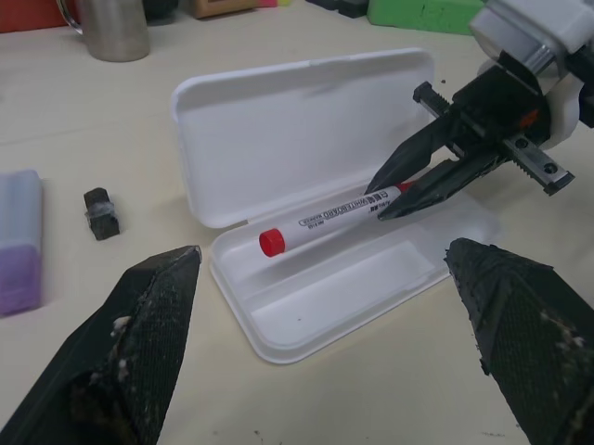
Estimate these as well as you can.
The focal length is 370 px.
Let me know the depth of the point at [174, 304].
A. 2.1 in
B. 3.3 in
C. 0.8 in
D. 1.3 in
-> B
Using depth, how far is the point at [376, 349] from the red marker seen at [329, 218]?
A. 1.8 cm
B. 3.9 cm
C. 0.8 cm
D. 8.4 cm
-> D
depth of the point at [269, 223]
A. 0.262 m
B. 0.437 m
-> A
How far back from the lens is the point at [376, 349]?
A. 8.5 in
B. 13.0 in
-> A
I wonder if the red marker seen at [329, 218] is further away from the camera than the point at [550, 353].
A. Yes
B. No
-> A
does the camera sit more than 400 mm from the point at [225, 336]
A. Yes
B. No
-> B
